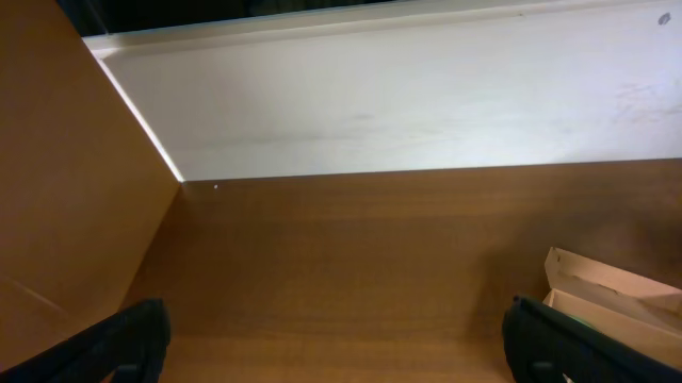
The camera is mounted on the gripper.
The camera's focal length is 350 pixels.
Measured from the camera, point x=417, y=215 is 78.3 centimeters away.
The range from the camera to point x=307, y=127 is 80.6 centimeters.
Measured from the camera, the farther of point x=183, y=321 and point x=92, y=347 is point x=183, y=321.
